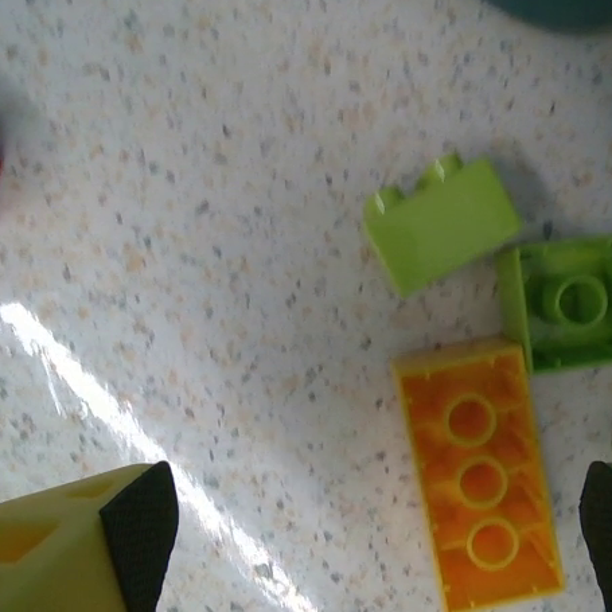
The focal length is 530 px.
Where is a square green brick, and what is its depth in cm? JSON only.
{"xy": [573, 304], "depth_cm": 13.2}
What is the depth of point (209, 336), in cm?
14.7
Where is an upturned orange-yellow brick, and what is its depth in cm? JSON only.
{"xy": [483, 471], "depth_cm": 13.1}
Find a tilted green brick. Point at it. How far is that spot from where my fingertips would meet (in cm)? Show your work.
Where the fingertips would meet: at (378, 490), depth ≈ 9.3 cm
Tilted green brick: at (443, 223), depth ≈ 11.7 cm
Ahead = object depth − fingertip depth = 11.7 − 9.3 = 2.4 cm
Right of the fingertips ≈ 1.5 cm
Down from the fingertips ≈ -5.0 cm
Distance = √(ahead² + right² + down²) = √(2.4² + 1.5² + (-5.0)²) = 5.7 cm
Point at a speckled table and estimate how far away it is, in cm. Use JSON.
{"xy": [209, 168], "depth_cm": 14.5}
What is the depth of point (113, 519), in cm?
7.2
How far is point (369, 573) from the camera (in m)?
0.152
